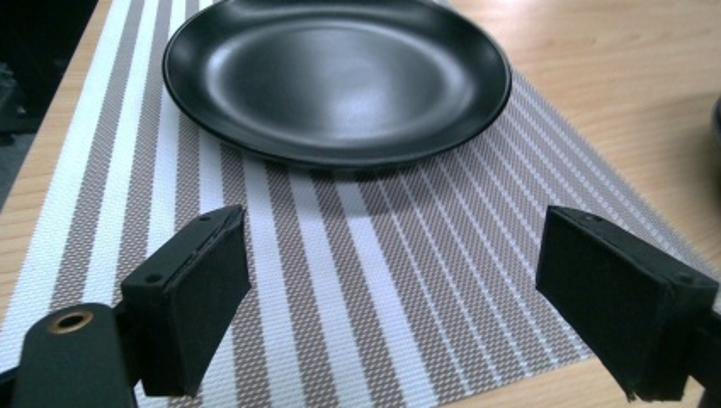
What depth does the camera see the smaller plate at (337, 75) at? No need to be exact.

258 millimeters

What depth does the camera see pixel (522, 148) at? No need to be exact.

223 millimeters

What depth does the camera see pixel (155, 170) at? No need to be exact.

192 millimeters

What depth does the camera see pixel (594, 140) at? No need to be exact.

233 millimeters

